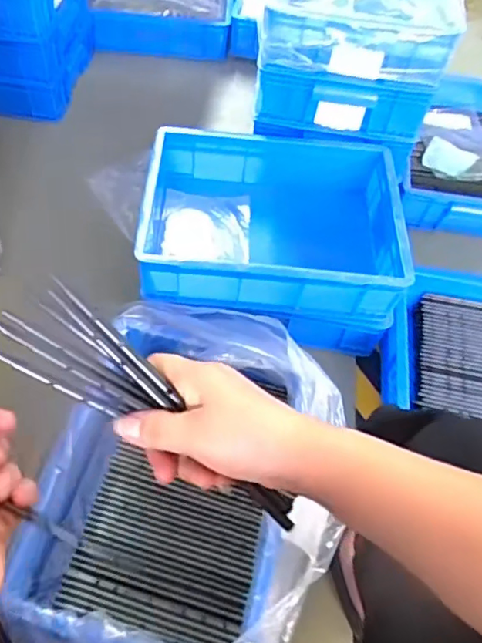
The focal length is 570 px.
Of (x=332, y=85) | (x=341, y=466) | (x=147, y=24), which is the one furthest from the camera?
(x=147, y=24)

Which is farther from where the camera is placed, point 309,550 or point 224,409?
point 309,550

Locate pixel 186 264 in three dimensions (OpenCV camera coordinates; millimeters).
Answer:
(-78, -82, 805)

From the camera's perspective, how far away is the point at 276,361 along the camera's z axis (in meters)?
0.818

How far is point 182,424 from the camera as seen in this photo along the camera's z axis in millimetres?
352

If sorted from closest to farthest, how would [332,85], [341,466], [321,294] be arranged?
[341,466] < [321,294] < [332,85]

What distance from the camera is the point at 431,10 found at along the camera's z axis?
994mm

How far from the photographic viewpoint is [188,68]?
58.32 inches

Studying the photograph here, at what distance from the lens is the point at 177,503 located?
788 millimetres

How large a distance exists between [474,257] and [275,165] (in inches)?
27.36

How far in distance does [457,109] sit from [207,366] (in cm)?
141.7

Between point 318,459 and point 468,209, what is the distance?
0.958 m

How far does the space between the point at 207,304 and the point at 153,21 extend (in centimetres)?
94.3

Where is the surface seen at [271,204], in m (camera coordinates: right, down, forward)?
(0.057, -0.216, 1.045)

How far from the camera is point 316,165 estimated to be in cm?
104.7

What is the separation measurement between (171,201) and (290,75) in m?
0.300

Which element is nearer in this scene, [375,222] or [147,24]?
[375,222]

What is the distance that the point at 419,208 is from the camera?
1168 millimetres

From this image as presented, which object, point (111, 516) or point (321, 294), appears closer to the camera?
point (111, 516)

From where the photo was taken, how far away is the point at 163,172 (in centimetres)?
101.7

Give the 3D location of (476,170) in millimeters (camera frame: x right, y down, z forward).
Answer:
(577, -373, 1404)

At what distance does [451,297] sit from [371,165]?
0.281m

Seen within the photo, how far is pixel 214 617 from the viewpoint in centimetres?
71.2
